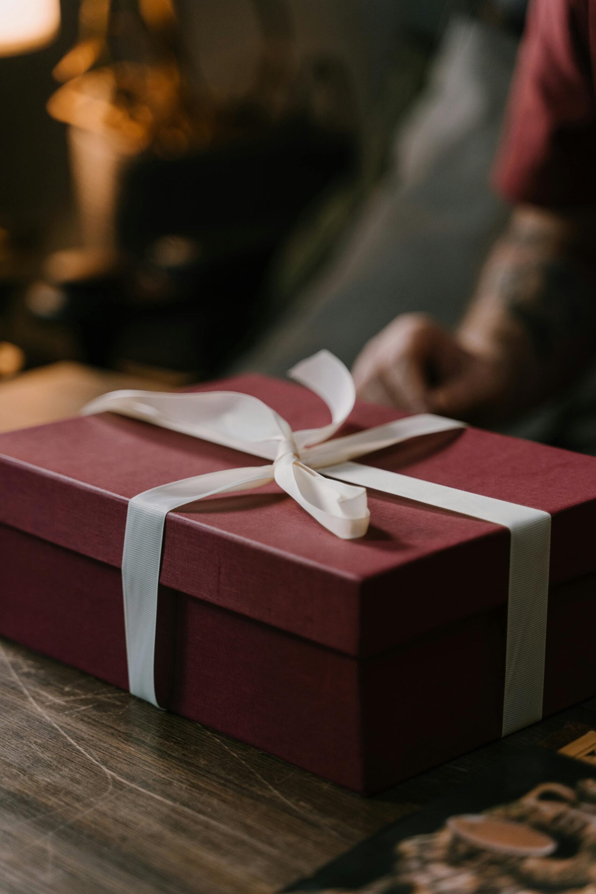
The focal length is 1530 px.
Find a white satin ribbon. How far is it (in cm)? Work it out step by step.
Pixel: (321, 504)
Opposite edges: (81, 411), (547, 579)
Span in pixels = √((547 − 81)² + (579 − 411)²) = 495 px
Physical span ≈ 29.0 cm
Depth = focal length × physical span / span in pixels = 1530 × 29.0 / 495 = 89.6 cm
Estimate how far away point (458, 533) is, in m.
0.83
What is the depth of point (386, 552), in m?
0.81
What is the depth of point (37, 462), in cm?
94.6
